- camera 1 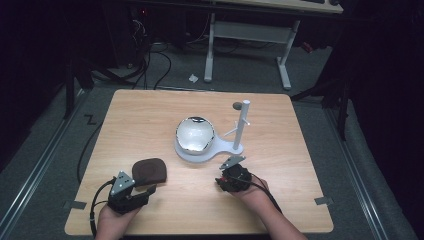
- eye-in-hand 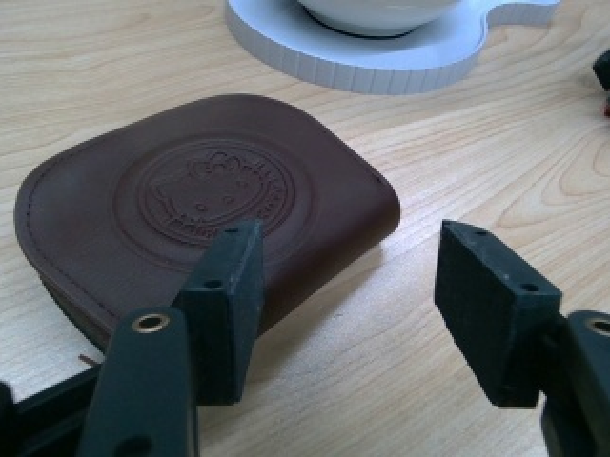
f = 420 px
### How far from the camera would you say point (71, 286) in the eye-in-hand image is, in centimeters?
10.4 cm

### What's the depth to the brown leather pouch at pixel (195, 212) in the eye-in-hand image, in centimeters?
12.5 cm

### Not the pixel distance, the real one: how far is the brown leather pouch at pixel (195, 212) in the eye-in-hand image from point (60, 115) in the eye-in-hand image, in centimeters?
11.2 cm

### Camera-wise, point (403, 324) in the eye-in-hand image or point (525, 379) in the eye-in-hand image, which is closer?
Point (525, 379) in the eye-in-hand image

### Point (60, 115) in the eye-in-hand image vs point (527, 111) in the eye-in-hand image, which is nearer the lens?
Point (60, 115) in the eye-in-hand image

